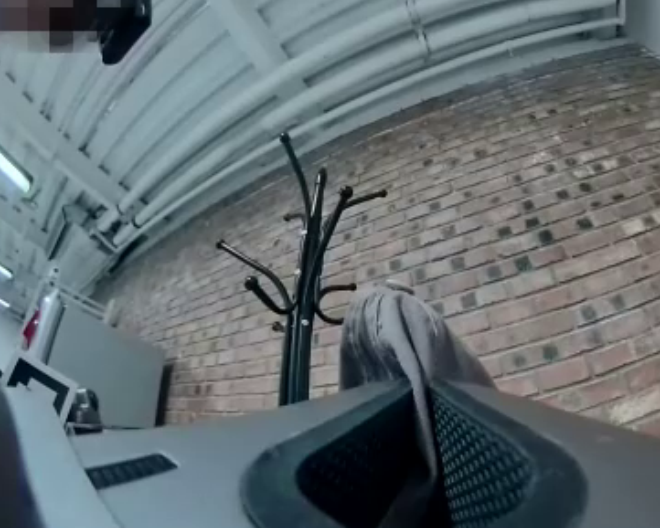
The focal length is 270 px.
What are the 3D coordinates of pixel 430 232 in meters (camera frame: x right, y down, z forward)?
(0.306, -0.095, 0.811)

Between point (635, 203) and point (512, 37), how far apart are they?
1026 mm

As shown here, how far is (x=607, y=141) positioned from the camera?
0.54m

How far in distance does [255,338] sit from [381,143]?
0.99 m

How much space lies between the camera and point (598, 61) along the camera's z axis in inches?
26.56

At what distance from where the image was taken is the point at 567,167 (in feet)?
1.99

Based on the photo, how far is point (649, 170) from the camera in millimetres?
421

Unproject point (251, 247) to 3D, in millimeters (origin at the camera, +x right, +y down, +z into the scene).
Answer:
(-375, -75, 1369)

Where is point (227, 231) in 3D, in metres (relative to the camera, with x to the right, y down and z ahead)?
(-0.583, -0.177, 1.614)

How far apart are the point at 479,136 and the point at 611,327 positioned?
0.82 m

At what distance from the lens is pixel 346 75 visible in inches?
45.05

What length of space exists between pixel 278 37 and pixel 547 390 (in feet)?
6.38

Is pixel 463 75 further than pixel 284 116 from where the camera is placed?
No

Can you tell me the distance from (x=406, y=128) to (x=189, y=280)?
56.10 inches

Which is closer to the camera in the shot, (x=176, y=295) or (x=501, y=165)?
(x=501, y=165)

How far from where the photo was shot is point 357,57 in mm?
1259

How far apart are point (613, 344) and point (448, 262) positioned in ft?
1.56

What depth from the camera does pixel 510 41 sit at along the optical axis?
2.764 ft

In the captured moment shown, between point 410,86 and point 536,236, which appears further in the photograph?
point 410,86

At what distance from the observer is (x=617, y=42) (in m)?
0.64

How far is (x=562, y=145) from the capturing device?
0.65 meters
